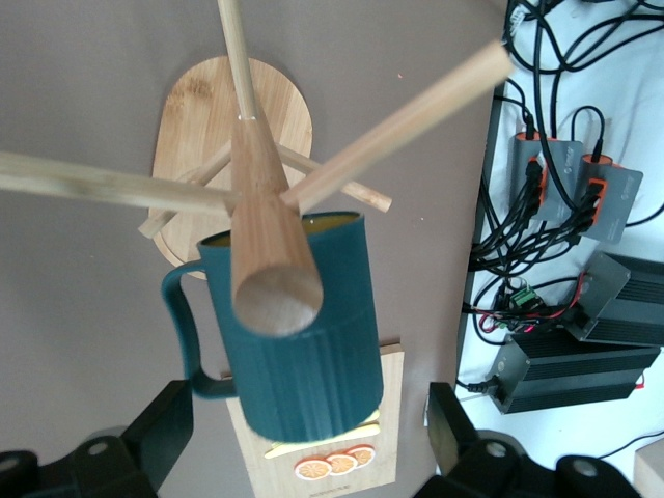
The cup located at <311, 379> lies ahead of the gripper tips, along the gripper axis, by 0.008 metres.
